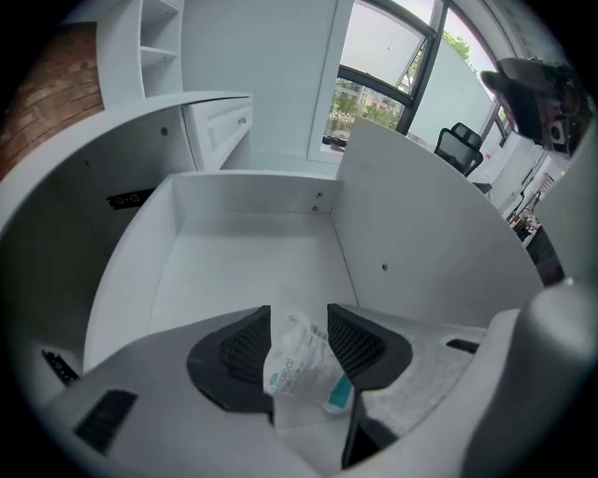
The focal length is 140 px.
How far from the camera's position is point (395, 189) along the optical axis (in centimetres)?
12.3

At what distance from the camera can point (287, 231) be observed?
245 millimetres

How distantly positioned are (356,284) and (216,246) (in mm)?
220

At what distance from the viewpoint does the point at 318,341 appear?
0.470 ft

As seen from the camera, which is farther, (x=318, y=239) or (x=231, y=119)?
(x=231, y=119)

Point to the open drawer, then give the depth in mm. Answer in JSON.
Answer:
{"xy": [253, 197], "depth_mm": 237}

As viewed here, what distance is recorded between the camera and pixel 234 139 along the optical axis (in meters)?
0.374

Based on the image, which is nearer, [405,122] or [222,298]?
[222,298]

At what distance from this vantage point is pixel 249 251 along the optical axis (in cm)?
21.0

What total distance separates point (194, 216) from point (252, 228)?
0.121m

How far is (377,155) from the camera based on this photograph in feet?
0.477

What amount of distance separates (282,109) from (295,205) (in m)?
0.979

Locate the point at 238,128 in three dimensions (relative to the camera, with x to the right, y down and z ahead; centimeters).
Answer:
(-20.9, -37.3, 39.2)

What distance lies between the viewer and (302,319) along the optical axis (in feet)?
0.530

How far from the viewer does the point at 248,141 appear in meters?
0.672

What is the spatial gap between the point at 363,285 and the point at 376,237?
66 mm

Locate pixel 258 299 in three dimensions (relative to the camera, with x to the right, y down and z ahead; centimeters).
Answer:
(-5.4, 8.1, 17.0)

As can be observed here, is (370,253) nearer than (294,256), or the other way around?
(370,253)
